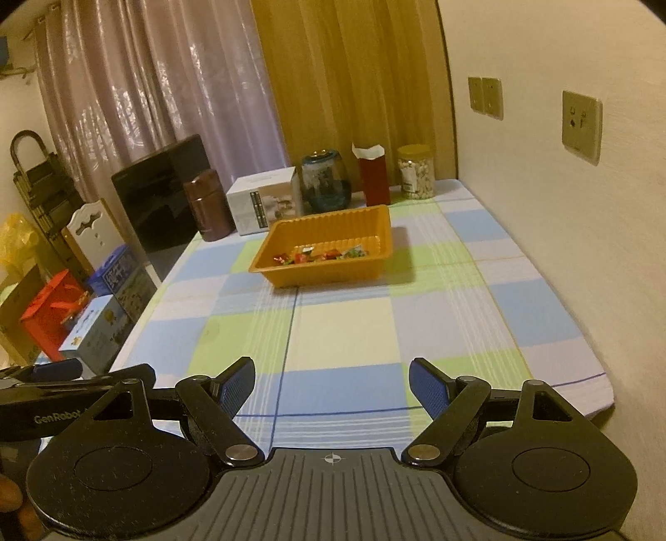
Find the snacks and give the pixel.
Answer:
(327, 255)

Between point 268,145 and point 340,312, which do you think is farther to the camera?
point 268,145

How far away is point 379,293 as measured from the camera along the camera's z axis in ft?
1.78

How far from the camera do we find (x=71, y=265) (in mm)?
1146

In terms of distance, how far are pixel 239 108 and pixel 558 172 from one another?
5.339 ft

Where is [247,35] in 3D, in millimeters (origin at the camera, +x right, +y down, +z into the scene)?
(-439, -1322, 1177)

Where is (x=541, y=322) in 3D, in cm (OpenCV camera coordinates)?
(32.4, 5.1, 40.2)

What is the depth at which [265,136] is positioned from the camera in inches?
61.41

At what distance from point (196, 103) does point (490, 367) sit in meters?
1.86

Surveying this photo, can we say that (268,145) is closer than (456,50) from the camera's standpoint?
No

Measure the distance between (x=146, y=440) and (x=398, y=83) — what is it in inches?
36.12

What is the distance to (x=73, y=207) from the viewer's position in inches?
66.27

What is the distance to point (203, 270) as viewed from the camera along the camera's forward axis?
2.403 ft

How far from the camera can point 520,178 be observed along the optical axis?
1.639 feet

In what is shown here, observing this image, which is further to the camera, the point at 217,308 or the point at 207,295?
the point at 207,295

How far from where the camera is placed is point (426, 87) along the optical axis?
712 mm

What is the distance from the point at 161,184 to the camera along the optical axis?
0.96 meters

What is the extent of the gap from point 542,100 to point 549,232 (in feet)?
0.74
